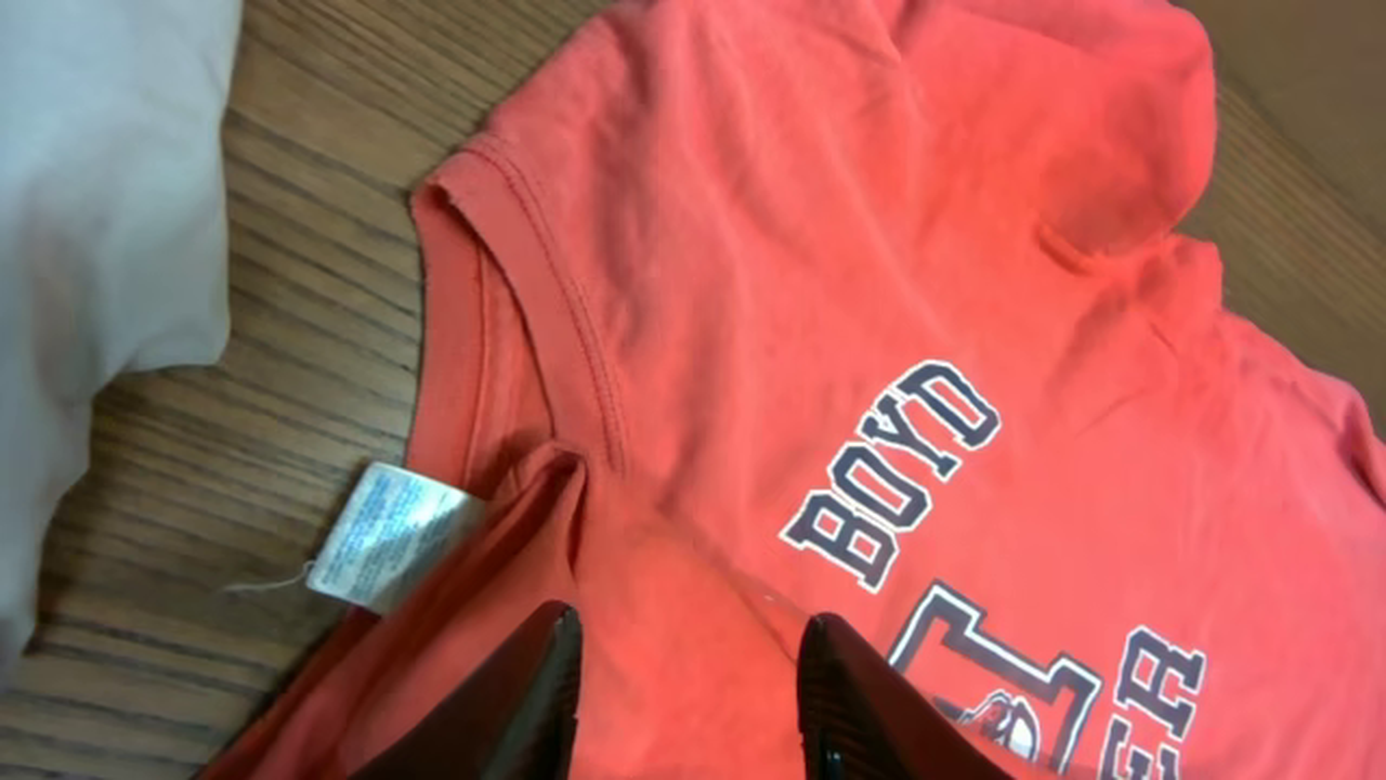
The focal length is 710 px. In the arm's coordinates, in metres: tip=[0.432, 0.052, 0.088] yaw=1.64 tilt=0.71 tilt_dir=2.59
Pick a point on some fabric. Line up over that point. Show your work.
Fabric: at (113, 66)
Going straight down, the gripper lands at: (528, 559)
Offset right in the picture ~ -0.081 m
Offset up in the picture ~ 0.088 m
Picture right, in the arm's axes = (cos(yaw), sin(yaw)) = (cos(1.64), sin(1.64)) = (-0.069, 0.998)
Picture up, in the arm's axes = (-sin(yaw), cos(yaw)) = (-0.998, -0.069)
Move = offset right * picture right + offset up * picture up = -0.081 * (-0.069, 0.998) + 0.088 * (-0.998, -0.069) = (-0.082, -0.087) m
Target = tip + move = (0.432, 0.052) + (-0.082, -0.087) = (0.350, -0.035) m
Length of the move = sqrt((-0.082)**2 + (-0.087)**2) = 0.120 m
Lined up already (within 0.02 m)? 0.120 >= 0.02, so no
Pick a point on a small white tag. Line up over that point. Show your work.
Small white tag: at (412, 516)
Going straight down, the gripper lands at: (528, 559)
Offset right in the picture ~ -0.027 m
Offset up in the picture ~ 0.011 m
Picture right, in the arm's axes = (cos(yaw), sin(yaw)) = (cos(1.64), sin(1.64)) = (-0.069, 0.998)
Picture up, in the arm's axes = (-sin(yaw), cos(yaw)) = (-0.998, -0.069)
Move = offset right * picture right + offset up * picture up = -0.027 * (-0.069, 0.998) + 0.011 * (-0.998, -0.069) = (-0.009, -0.028) m
Target = tip + move = (0.432, 0.052) + (-0.009, -0.028) = (0.423, 0.024) m
Length of the move = sqrt((-0.009)**2 + (-0.028)**2) = 0.029 m
Lined up already (within 0.02 m)? 0.029 >= 0.02, so no
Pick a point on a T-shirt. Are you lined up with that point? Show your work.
T-shirt: at (819, 284)
Going straight down, the gripper lands at: (528, 559)
Offset right in the picture ~ 0.094 m
Offset up in the picture ~ 0.084 m
Picture right, in the arm's axes = (cos(yaw), sin(yaw)) = (cos(1.64), sin(1.64)) = (-0.069, 0.998)
Picture up, in the arm's axes = (-sin(yaw), cos(yaw)) = (-0.998, -0.069)
Move = offset right * picture right + offset up * picture up = 0.094 * (-0.069, 0.998) + 0.084 * (-0.998, -0.069) = (-0.090, 0.088) m
Target = tip + move = (0.432, 0.052) + (-0.090, 0.088) = (0.342, 0.140) m
Length of the move = sqrt((-0.090)**2 + 0.088**2) = 0.126 m
Lined up (within 0.02 m)? 0.126 >= 0.02, so no
